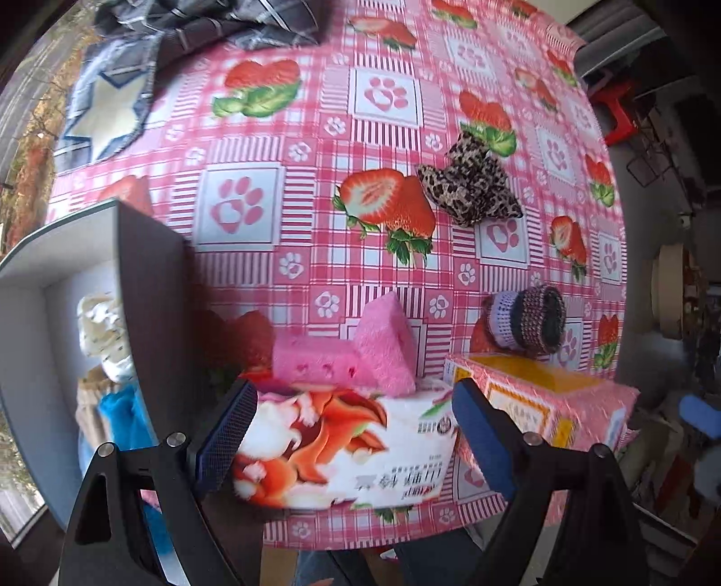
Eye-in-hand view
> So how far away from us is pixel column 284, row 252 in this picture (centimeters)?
roughly 21 centimeters
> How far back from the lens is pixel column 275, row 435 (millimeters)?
roughly 148 millimeters
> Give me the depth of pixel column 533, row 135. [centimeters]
roughly 25 centimeters
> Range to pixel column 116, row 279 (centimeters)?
roughly 10 centimeters
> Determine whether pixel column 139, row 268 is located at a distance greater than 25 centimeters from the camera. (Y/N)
N
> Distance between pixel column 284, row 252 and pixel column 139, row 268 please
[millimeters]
roughly 112 millimeters
